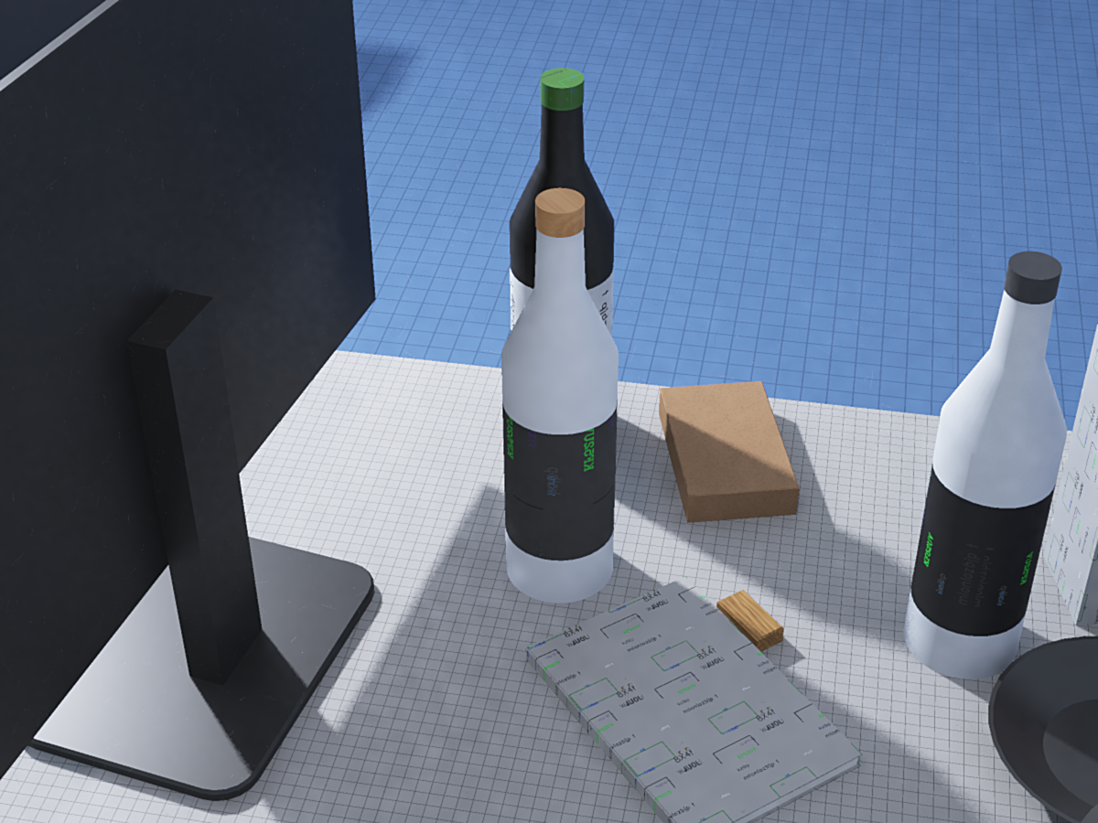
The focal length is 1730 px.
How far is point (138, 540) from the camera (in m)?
1.034
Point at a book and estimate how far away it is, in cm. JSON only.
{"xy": [692, 709], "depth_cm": 110.8}
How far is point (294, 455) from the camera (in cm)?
133.1
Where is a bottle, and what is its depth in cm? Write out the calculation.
Position in the image: (559, 420)
Edges: (502, 395), (617, 395)
Size in the image = 617 - 502 = 115 px
Actual size ≈ 7.4 cm
Distance from the camera = focal length · actual size / size in the image = 1730 · 7.4 / 115 = 111.3 cm
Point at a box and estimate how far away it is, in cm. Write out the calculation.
Position in the image: (726, 452)
Edges: (673, 465), (781, 437)
Size in the image = √((781 - 673)² + (465 - 437)²) = 112 px
Actual size ≈ 8.8 cm
Distance from the camera = focal length · actual size / size in the image = 1730 · 8.8 / 112 = 135.9 cm
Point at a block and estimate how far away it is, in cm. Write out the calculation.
Position in the image: (751, 620)
Edges: (728, 596), (776, 644)
Size in the image = √((776 - 728)² + (644 - 596)²) = 68 px
Actual size ≈ 4.7 cm
Distance from the camera = focal length · actual size / size in the image = 1730 · 4.7 / 68 = 119.6 cm
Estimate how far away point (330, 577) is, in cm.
120.8
